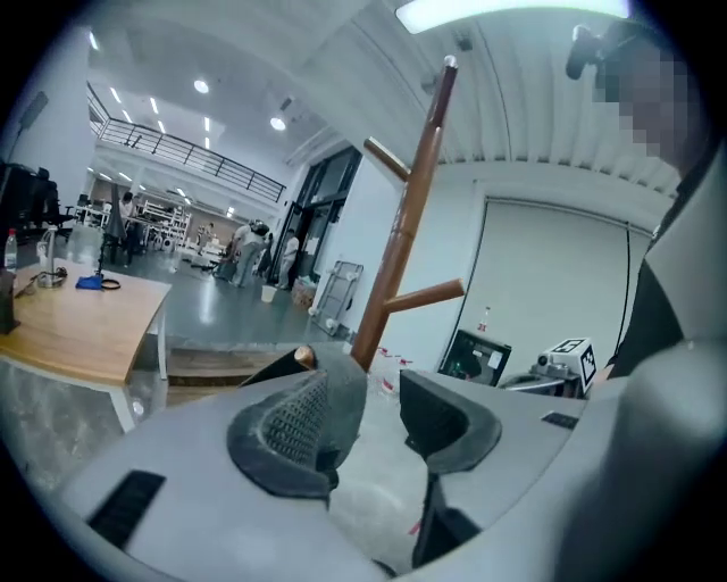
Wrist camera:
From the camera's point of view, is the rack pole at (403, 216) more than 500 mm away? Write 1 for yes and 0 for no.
0

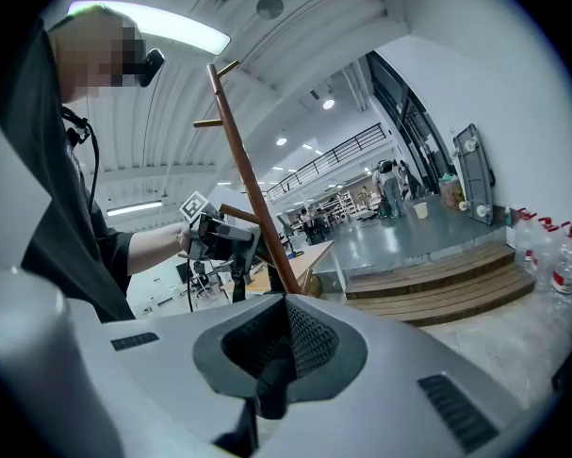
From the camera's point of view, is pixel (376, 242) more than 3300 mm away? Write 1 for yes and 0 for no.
0

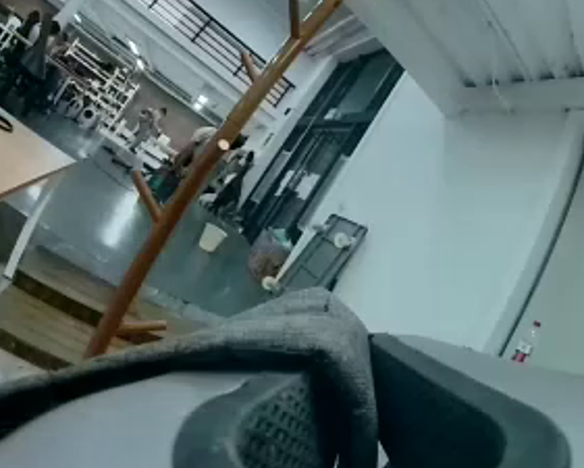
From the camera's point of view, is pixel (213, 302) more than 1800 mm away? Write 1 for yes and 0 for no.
1

